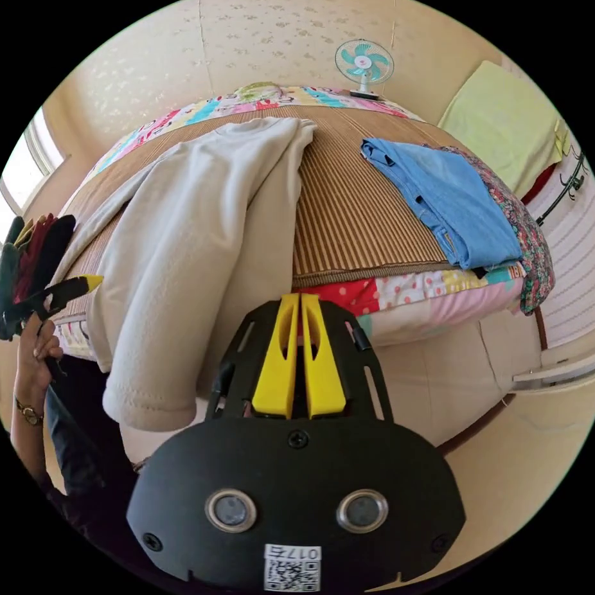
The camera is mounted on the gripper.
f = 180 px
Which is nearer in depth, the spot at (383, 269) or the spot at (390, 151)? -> The spot at (383, 269)
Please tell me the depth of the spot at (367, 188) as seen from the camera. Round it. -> About 0.31 m
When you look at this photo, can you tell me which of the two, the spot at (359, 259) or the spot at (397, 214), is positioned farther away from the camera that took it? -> The spot at (397, 214)
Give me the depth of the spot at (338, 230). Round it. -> About 0.26 m
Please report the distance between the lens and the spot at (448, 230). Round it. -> About 0.23 m
